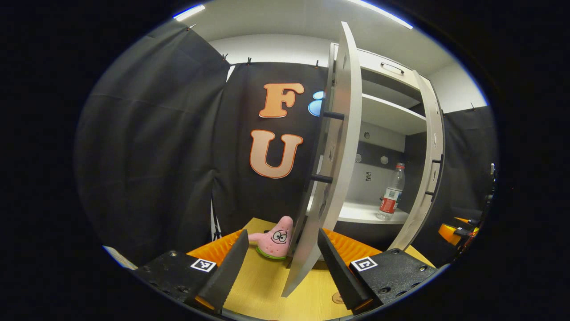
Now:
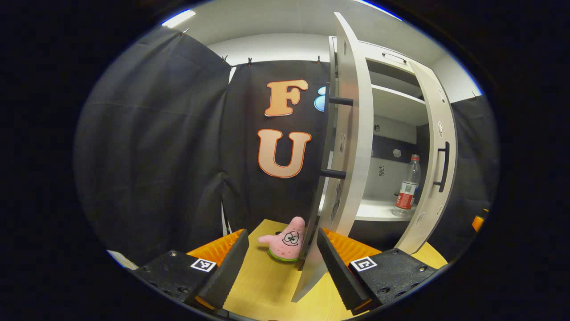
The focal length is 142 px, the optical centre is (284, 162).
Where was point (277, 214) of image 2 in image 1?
[265, 213]
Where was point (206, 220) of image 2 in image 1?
[196, 217]
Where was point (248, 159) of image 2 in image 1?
[239, 158]
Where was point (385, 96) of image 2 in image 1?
[376, 106]
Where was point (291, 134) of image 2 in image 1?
[283, 136]
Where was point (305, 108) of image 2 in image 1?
[299, 111]
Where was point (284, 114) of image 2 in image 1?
[278, 116]
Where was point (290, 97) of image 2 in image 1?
[285, 100]
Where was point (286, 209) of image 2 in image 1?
[274, 209]
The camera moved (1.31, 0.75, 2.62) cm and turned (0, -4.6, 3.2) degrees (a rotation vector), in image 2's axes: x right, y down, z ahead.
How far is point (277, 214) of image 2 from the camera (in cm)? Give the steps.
Same point in image 1: (265, 213)
Lens distortion: too large to triangulate
Depth by eye ≈ 88.7 cm
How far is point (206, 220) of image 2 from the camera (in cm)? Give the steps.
Same point in image 1: (196, 217)
Lens distortion: too large to triangulate
Depth by eye ≈ 76.1 cm
